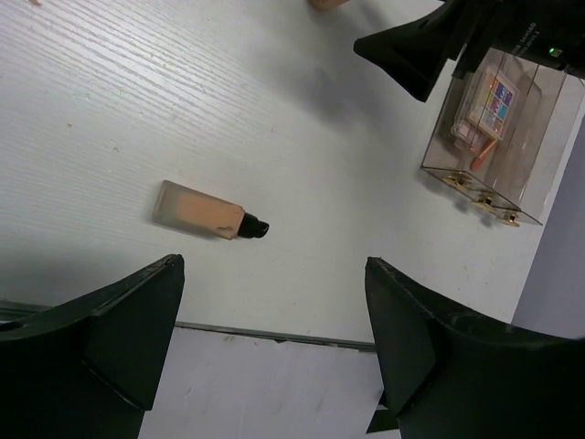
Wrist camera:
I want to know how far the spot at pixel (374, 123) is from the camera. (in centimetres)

41.5 centimetres

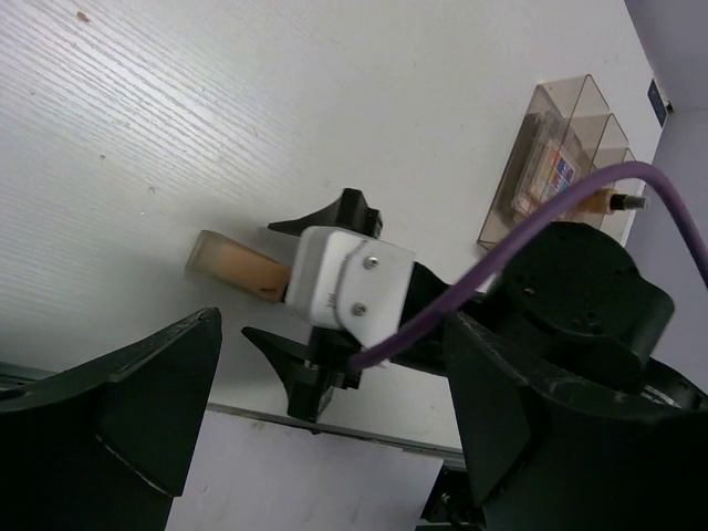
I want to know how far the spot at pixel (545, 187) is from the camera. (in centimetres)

50.8 centimetres

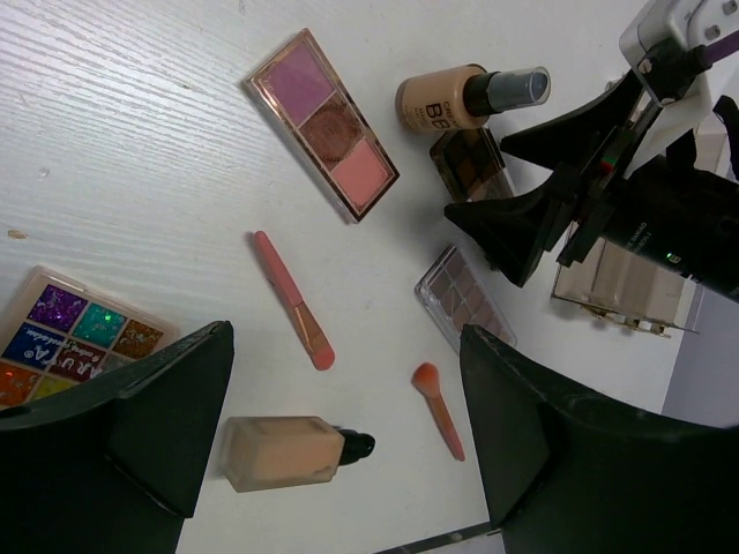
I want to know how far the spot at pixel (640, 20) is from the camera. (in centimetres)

19.8 centimetres

